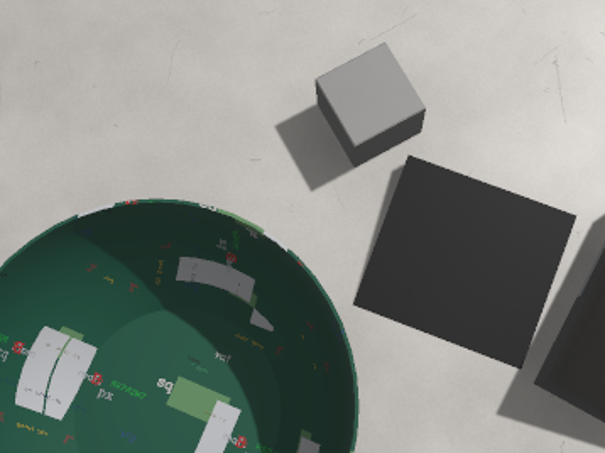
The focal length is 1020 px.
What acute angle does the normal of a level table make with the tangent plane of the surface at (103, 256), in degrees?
26 deg
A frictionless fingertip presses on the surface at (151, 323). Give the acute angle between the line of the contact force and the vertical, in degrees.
1 deg
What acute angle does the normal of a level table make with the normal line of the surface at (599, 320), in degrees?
22 deg
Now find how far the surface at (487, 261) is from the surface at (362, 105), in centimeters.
7.1 centimeters
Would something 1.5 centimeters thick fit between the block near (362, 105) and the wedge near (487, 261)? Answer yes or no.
no
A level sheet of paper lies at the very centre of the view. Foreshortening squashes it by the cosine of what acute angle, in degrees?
13 deg
